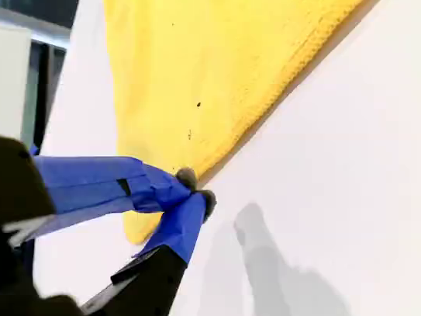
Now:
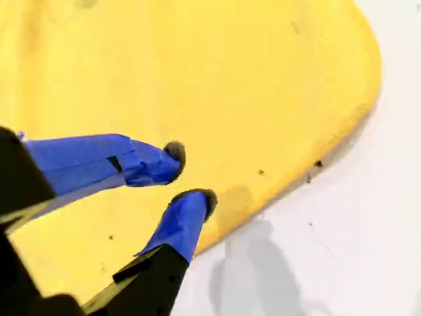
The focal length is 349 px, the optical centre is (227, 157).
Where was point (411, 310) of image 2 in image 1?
out of view
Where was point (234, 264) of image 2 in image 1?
[341, 110]
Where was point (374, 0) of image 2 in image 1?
out of view
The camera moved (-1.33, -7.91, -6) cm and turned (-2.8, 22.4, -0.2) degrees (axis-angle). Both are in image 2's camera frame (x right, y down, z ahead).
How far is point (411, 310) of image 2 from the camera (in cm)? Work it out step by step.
Match in image 1: out of view, so can't triangulate
Depth by eye ≈ 14.2 cm
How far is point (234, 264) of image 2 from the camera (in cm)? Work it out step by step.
Match in image 1: (341, 110)
Lens distortion: small
Without the rotation = (341, 110) rotated by (2.8, -22.4, 0.2) degrees = (201, 95)
Parallax in y = 95 − 264 = -169 px
Pixels from centre = 95 − 157 = -62 px
Depth = (focal length × move down − pixels from centre × move ahead) / parallax = (349 × (-7.91) − (-62) × (-6)) / (-169) = (-2760.59 − 372) / (-169) = -3132.59 / (-169) = 18.5 cm
